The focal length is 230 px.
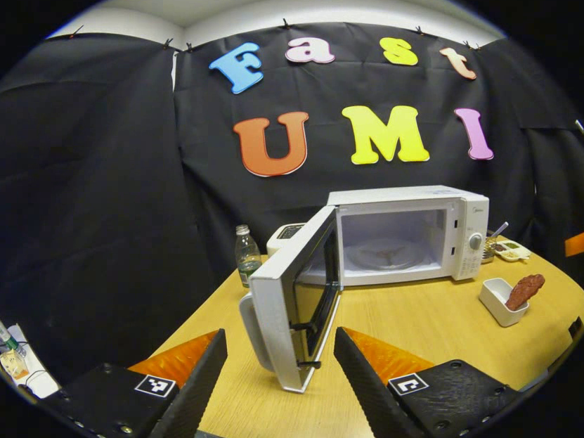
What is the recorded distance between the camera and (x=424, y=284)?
50.8 cm

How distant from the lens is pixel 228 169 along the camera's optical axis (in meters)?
0.933

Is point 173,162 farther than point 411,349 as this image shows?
Yes

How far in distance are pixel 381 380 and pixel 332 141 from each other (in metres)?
0.955

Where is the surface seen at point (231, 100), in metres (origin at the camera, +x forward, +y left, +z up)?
(0.894, 0.275, 0.640)

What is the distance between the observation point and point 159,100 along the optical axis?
76.8 cm

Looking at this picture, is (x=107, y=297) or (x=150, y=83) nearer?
(x=107, y=297)

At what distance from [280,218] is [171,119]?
734 millimetres

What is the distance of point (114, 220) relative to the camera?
0.653m

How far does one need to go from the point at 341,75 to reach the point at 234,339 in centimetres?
119.6

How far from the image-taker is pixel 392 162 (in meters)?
0.876

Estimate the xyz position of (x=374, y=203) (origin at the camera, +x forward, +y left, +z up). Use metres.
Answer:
(0.480, -0.184, 0.041)

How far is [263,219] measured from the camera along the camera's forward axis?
0.961 m

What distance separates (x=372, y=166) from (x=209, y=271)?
919 mm

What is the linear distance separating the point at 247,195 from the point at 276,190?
127mm

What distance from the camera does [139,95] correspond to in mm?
679

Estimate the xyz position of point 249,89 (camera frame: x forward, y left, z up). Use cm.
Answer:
(88.5, 18.9, 69.8)

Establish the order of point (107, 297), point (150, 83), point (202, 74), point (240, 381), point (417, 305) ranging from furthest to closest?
point (202, 74)
point (150, 83)
point (107, 297)
point (417, 305)
point (240, 381)

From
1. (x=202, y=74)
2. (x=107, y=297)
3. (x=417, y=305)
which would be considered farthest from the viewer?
(x=202, y=74)

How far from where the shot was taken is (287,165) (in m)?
0.925

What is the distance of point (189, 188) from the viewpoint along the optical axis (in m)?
0.933

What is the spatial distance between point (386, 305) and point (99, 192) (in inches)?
39.80

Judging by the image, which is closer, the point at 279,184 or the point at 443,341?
the point at 443,341
